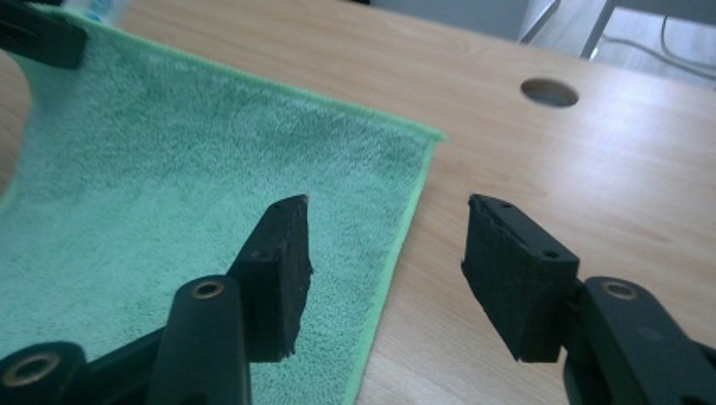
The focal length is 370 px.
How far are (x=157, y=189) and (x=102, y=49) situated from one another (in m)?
0.107

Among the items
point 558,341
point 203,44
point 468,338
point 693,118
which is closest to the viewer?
point 558,341

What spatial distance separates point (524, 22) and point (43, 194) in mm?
1719

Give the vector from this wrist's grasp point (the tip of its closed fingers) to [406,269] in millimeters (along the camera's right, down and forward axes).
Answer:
(19, 28, 92)

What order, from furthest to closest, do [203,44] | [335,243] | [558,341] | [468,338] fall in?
[203,44] → [335,243] → [468,338] → [558,341]

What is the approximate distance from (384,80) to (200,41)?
0.212 metres

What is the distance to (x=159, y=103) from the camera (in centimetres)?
25.3

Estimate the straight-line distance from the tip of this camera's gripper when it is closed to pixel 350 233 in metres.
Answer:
0.110

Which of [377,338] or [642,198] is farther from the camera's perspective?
[642,198]

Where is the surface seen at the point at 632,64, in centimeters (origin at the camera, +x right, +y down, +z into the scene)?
(114.2, -57.3, 150.3)

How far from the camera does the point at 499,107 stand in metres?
0.310

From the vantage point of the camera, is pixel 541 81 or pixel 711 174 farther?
pixel 541 81

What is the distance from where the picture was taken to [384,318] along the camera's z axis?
18.5 centimetres

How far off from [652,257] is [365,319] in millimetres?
170

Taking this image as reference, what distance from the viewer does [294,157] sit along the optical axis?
0.248 metres

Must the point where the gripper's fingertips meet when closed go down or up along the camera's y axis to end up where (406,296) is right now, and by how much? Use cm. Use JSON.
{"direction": "down", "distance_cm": 4.1}

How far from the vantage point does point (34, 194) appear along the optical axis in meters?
0.242

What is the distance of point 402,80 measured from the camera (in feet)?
1.112

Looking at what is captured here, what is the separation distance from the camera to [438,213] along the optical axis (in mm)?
232

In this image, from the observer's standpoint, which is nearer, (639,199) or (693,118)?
(639,199)

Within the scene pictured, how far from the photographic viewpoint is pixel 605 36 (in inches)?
65.80

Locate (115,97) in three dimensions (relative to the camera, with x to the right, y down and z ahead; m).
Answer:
(-0.168, -0.074, 0.253)

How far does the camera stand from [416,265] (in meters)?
0.206

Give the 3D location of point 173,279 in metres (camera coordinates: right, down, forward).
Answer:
(-0.101, 0.042, 0.200)

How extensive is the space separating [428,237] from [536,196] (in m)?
0.083

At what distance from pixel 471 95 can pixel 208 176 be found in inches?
9.02

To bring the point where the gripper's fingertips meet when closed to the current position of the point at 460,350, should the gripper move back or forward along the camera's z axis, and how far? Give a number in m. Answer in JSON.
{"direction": "forward", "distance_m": 0.062}
